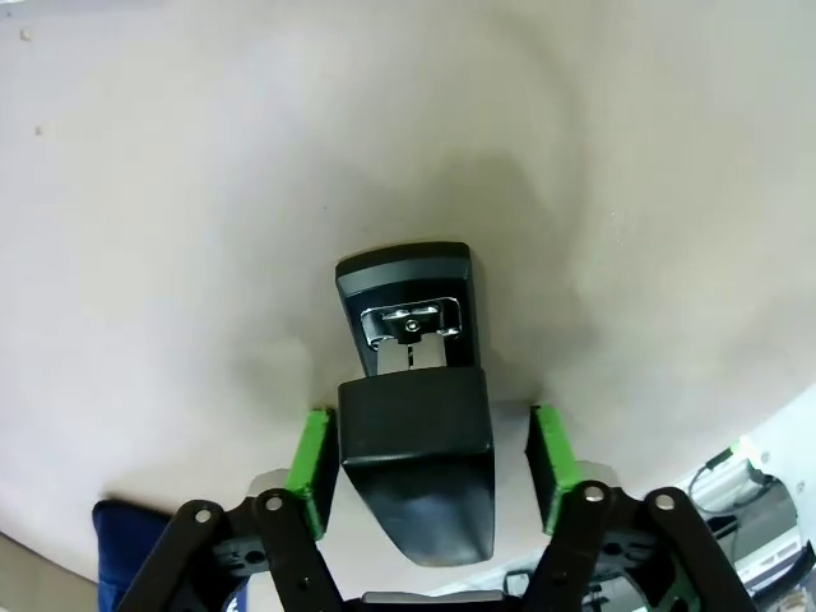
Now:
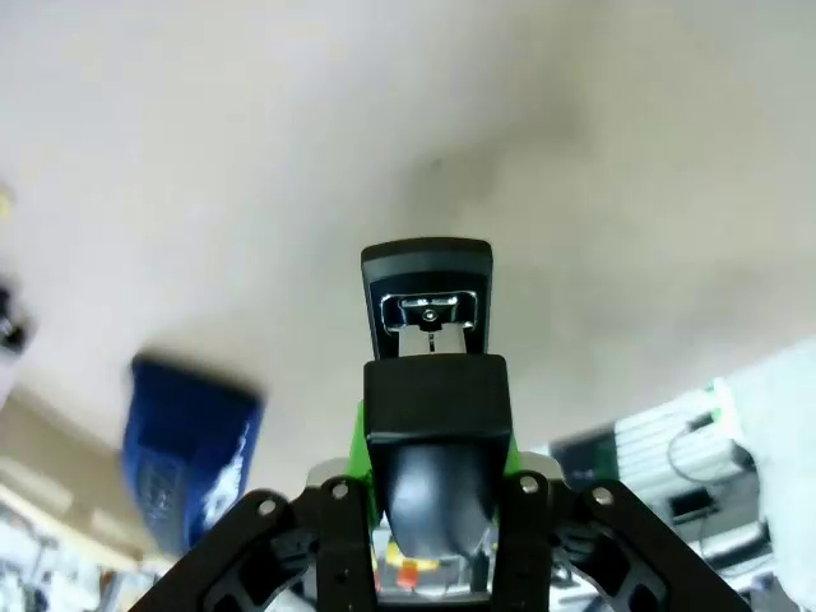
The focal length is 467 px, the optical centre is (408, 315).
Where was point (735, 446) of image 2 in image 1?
[751, 467]
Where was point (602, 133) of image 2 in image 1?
[622, 187]
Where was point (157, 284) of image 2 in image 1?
[98, 432]
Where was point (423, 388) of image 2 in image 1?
on the gripper
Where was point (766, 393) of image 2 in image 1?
[788, 417]
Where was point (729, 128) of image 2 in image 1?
[765, 154]
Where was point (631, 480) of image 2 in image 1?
hidden
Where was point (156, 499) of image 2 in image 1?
out of view
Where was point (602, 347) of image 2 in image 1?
[630, 432]
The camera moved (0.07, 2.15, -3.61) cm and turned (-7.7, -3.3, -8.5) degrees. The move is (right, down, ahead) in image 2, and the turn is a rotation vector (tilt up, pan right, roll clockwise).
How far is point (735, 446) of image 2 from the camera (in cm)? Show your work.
In image 1: (751, 467)
Lens distortion: too large to triangulate
Estimated depth ≈ 49.4 cm
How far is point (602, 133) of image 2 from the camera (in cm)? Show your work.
In image 1: (622, 187)
Lens distortion: too large to triangulate
Estimated depth ≈ 12.7 cm
